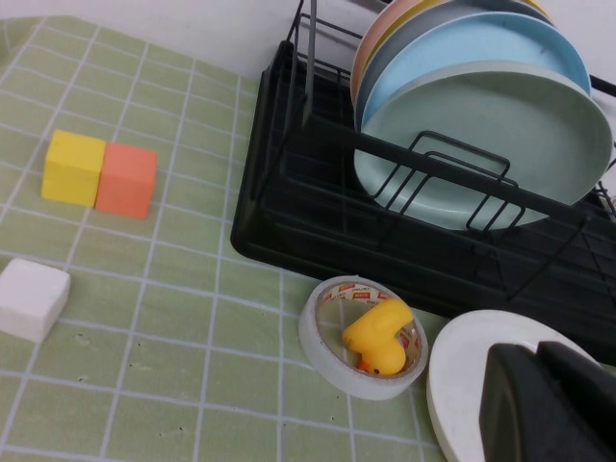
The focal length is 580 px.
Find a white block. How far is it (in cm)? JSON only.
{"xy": [31, 299], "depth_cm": 33.8}
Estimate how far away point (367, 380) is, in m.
0.397
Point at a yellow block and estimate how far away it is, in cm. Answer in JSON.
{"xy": [76, 168], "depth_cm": 41.3}
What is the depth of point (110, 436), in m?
0.326
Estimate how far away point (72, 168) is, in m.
0.413
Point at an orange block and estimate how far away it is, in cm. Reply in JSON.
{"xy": [126, 179], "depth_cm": 42.5}
